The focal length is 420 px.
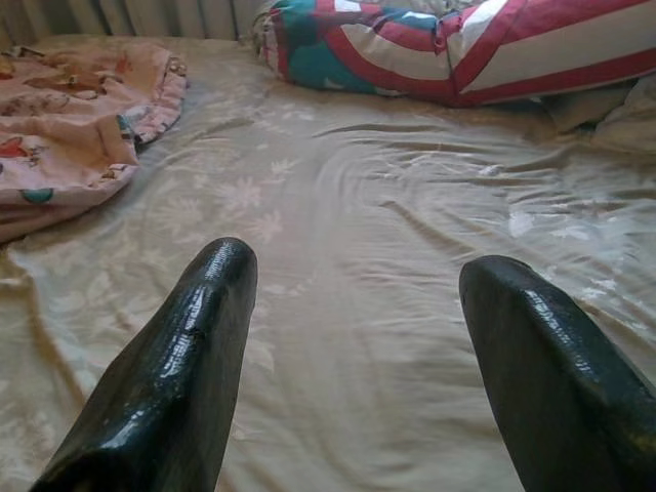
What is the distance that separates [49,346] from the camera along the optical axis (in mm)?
400

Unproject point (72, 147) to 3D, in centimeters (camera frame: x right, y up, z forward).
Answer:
(-42.3, 16.4, 67.7)

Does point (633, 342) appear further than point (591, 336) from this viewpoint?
Yes

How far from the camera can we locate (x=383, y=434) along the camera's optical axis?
1.108 feet

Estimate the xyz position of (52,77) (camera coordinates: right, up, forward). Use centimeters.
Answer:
(-62.8, 38.5, 93.5)

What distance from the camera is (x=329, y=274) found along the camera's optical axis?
49.2 centimetres

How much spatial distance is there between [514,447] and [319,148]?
704mm

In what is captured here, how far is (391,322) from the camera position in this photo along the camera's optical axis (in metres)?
0.429

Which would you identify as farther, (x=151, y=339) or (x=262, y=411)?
(x=262, y=411)

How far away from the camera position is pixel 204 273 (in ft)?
0.269

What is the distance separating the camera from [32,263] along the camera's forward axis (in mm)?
488

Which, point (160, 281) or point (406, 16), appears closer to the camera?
point (160, 281)

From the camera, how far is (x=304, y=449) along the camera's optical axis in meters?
0.328

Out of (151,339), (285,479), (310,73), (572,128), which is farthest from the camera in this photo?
(310,73)

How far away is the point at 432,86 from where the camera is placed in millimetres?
868

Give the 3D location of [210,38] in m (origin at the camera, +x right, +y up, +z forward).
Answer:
(-0.386, 0.678, 1.338)

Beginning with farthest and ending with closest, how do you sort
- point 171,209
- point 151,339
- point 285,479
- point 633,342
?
point 171,209
point 633,342
point 285,479
point 151,339

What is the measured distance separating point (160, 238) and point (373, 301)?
0.963ft

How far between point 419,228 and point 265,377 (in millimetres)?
299

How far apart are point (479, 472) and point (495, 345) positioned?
285mm

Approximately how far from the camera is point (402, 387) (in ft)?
1.209

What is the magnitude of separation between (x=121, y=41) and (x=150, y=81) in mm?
516

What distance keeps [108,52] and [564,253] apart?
1146 millimetres
